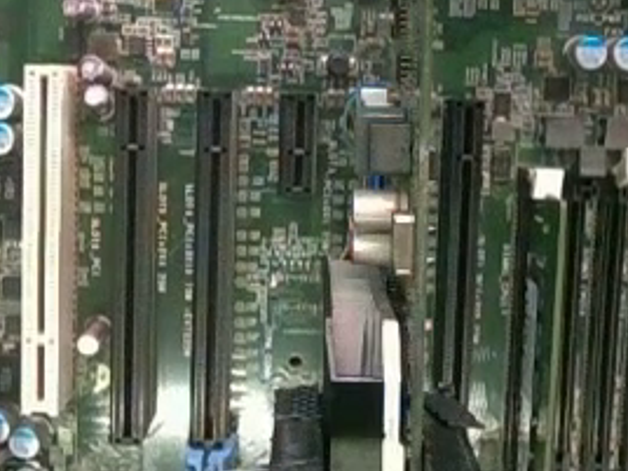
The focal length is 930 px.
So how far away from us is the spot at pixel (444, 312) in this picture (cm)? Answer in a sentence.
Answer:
The z-distance from the camera to the spot at pixel (444, 312) is 23.8 cm.
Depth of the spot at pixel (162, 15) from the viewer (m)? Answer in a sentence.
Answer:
From the viewpoint of this photo, the spot at pixel (162, 15) is 0.227 m away.
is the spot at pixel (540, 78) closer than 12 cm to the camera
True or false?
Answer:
false
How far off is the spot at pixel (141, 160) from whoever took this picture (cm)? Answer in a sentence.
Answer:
The estimated depth of the spot at pixel (141, 160) from the camera is 23.1 cm.
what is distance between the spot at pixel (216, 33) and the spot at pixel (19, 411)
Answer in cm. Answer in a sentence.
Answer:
A string stretched from the spot at pixel (216, 33) to the spot at pixel (19, 411) would measure 10.9 cm.
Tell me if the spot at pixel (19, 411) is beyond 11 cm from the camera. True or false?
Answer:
true
